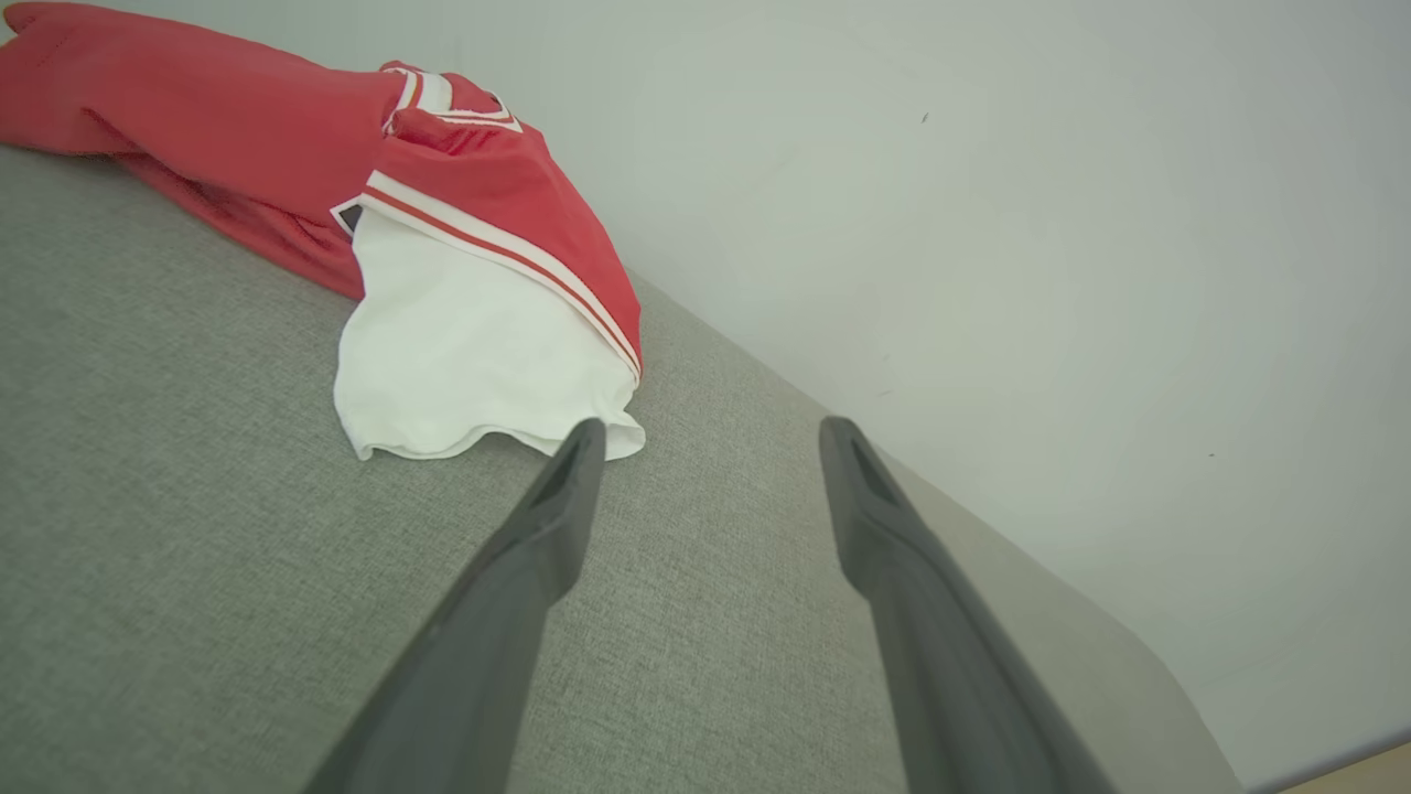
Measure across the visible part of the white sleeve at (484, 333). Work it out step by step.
Actual span: about 11.0 cm
Edge pixels: (342, 334), (597, 333)
Span in pixels = sqrt((597 - 342)^2 + (334 - 333)^2) = 255 px
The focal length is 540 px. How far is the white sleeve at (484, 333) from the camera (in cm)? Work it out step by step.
Depth = focal length * actual span / span in pixels = 540 * 11.0 / 255 = 23.3 cm
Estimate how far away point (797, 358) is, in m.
0.646
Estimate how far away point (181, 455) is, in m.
0.159
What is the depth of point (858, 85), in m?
0.504
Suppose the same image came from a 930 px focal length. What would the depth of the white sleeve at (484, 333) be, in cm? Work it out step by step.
Depth = focal length * actual span / span in pixels = 930 * 11.0 / 255 = 40.1 cm
